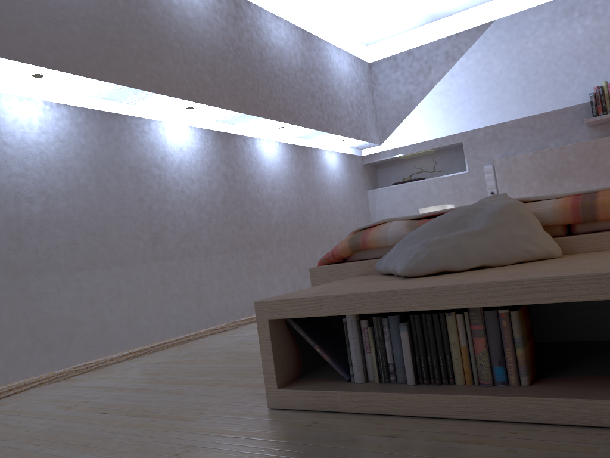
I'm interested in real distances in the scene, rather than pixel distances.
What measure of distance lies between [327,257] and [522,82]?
3.21 m

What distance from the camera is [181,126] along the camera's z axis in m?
3.27

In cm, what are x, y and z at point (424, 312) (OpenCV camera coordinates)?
(30, 21, 135)

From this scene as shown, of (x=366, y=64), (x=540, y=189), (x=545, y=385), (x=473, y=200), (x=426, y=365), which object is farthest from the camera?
(x=366, y=64)

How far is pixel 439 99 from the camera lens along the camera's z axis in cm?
492

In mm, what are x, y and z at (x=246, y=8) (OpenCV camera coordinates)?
(-404, -1519, 3636)

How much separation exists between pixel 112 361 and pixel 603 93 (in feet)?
12.9

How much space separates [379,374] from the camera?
1394mm

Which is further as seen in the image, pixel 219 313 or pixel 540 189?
pixel 540 189

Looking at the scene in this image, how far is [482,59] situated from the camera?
4690 millimetres

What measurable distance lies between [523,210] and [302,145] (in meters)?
2.94

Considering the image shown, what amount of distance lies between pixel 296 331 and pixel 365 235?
0.67m

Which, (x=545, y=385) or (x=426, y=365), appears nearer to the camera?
(x=545, y=385)

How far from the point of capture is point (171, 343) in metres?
2.94

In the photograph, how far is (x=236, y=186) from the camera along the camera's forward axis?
11.9 feet

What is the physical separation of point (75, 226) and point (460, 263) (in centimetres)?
188

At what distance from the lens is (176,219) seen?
3.12 meters

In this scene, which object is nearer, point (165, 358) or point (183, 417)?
point (183, 417)

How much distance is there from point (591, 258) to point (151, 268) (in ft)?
7.28

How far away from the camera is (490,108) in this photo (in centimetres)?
467

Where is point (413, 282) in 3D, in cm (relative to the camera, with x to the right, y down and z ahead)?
(29, 14, 141)

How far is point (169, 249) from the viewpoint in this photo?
305 centimetres

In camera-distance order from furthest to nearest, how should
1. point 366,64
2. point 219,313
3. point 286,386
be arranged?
point 366,64 > point 219,313 > point 286,386
